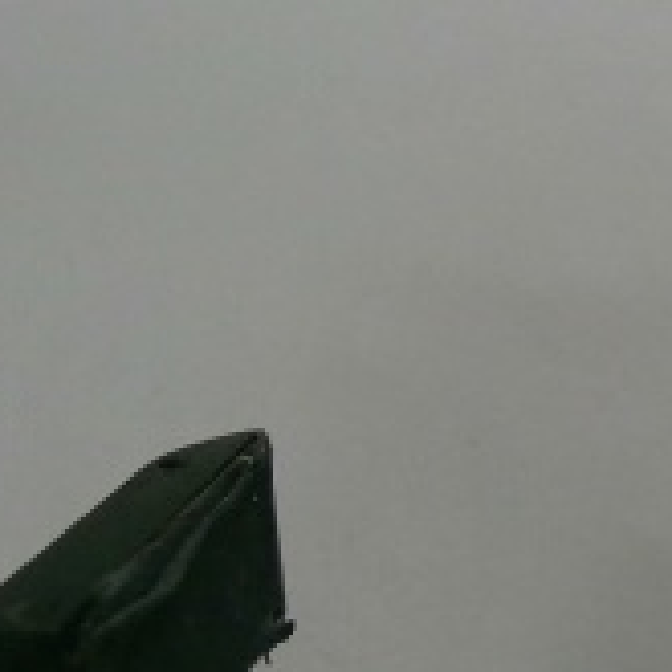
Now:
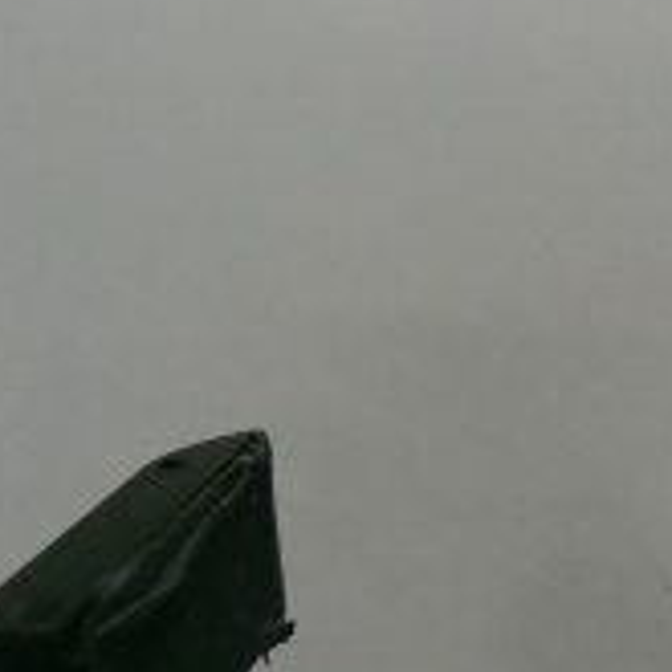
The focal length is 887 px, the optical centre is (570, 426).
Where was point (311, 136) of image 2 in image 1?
[582, 154]
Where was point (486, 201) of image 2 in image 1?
out of view
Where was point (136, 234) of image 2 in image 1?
[413, 231]
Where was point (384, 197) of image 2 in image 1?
[653, 228]
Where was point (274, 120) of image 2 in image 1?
[546, 132]
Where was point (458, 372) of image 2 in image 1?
out of view
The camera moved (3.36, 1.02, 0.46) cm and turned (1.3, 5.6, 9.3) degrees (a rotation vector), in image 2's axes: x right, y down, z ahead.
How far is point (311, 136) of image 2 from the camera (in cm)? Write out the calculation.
Same point in image 1: (582, 154)
Lens distortion: small
With the camera's turn undone = (582, 154) rotated by (-1.3, -5.6, -9.3) degrees = (453, 183)
Shift in x = 453 − 311 = 142 px
Pixels from centre = 453 − 570 = -117 px
Depth = (focal length × move right − pixels from centre × move ahead) / shift = (887 × 3.36 − (-117) × 0.46) / 142 = (2980.32 − (-53.82)) / 142 = 3034.14 / 142 = 21.4 cm
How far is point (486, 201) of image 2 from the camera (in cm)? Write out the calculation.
Same point in image 1: out of view, so can't triangulate
Depth by eye ≈ 19.9 cm
